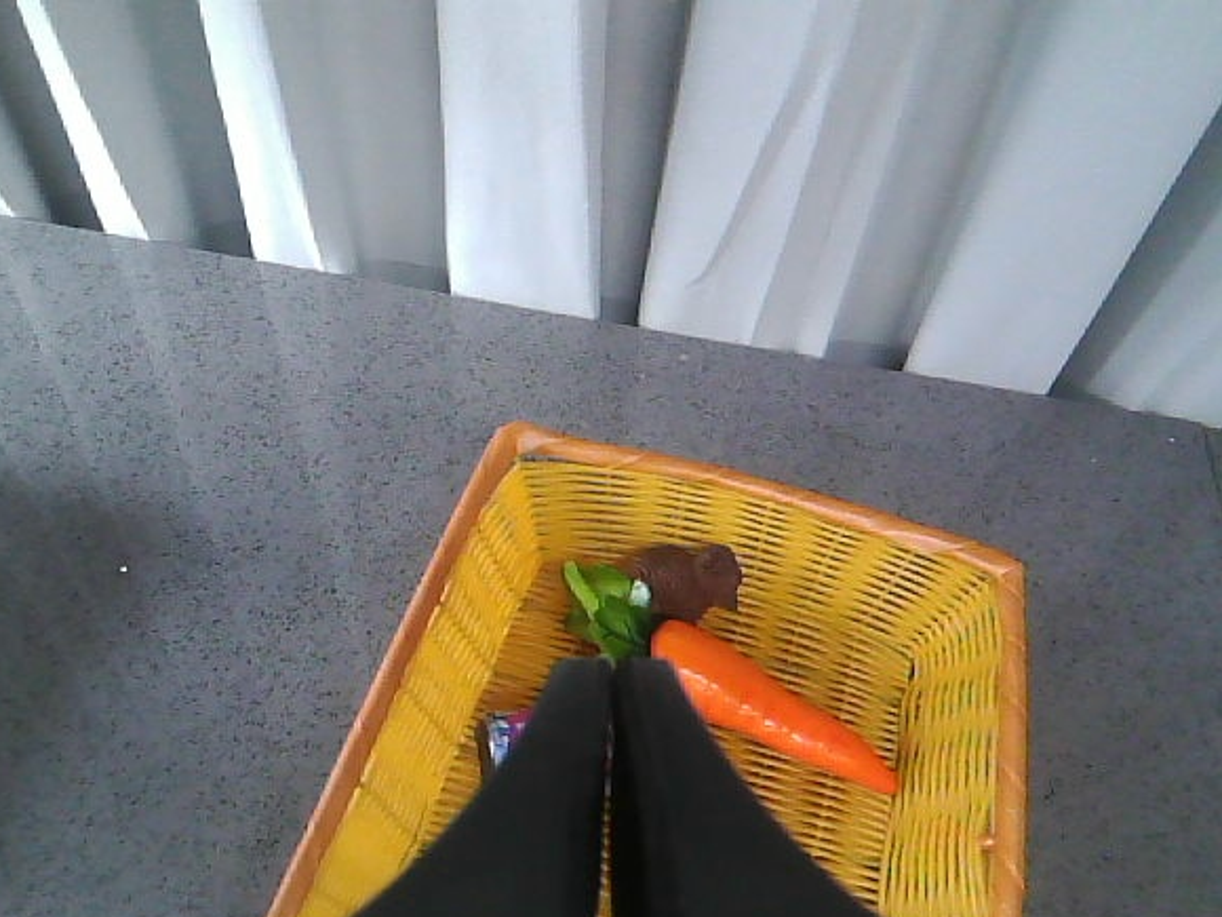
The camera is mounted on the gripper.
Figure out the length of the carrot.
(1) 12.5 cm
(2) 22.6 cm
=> (1) 12.5 cm
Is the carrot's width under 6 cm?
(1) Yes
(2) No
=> (1) Yes
